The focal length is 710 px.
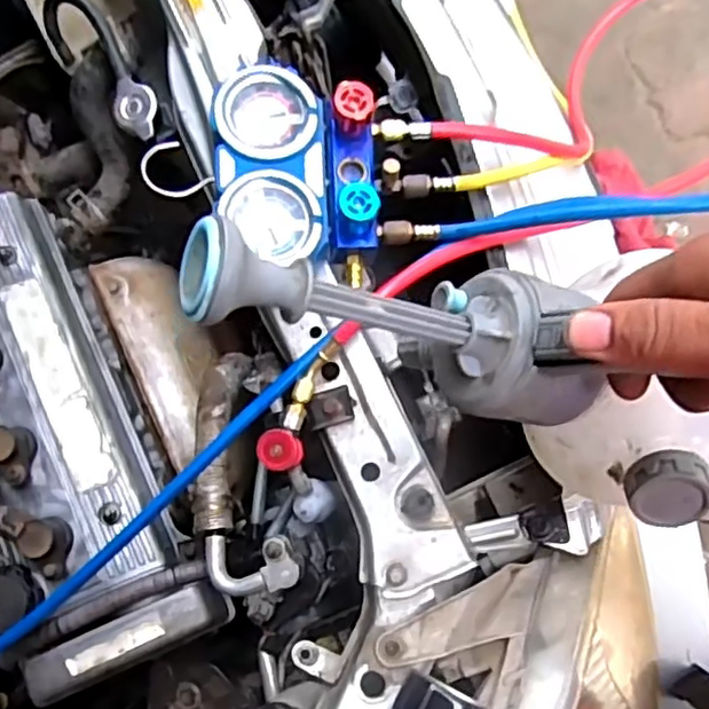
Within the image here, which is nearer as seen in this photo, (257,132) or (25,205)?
(257,132)

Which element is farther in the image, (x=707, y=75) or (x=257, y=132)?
(x=707, y=75)

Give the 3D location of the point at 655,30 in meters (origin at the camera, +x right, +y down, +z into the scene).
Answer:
(0.592, -0.621, 1.577)

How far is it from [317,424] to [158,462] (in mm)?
247

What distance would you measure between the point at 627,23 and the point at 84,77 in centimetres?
121.7

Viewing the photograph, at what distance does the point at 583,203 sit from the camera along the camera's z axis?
55.7 cm

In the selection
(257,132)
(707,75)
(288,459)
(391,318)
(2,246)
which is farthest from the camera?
(707,75)

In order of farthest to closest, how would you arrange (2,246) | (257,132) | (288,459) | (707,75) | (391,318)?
(707,75) → (2,246) → (257,132) → (288,459) → (391,318)

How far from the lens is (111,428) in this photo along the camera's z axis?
629mm

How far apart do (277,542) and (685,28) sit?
1486mm

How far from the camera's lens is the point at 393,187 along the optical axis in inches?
23.08

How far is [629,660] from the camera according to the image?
0.517 metres

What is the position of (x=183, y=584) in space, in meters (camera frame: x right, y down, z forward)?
(-0.148, 0.201, 0.577)

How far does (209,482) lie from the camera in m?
0.560

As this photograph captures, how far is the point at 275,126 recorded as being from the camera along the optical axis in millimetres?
568

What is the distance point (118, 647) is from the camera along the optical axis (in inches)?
21.19

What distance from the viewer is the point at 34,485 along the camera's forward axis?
58.7 cm

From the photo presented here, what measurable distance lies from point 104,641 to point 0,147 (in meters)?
0.681

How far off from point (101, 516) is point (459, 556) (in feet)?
1.002

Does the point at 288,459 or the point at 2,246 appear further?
the point at 2,246

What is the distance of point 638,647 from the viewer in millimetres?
535

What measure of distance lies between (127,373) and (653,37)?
4.396 feet

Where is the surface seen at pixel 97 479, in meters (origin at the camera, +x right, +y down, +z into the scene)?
(-0.226, 0.113, 0.598)
